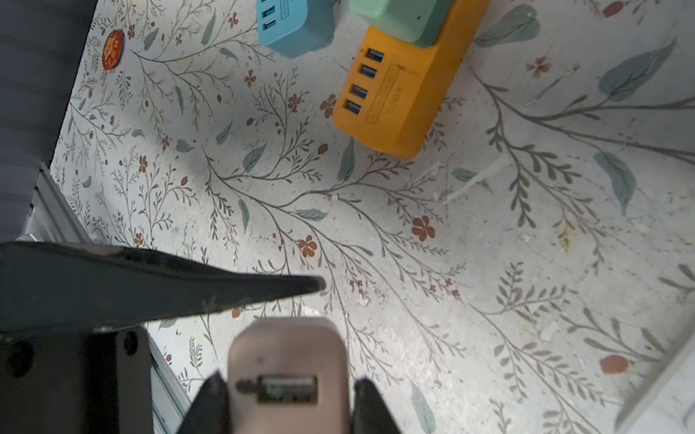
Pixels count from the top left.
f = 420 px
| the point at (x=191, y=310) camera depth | 10.1 cm |
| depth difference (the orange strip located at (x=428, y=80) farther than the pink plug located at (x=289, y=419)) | 14.4 cm |
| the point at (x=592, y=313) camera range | 21.7 cm |
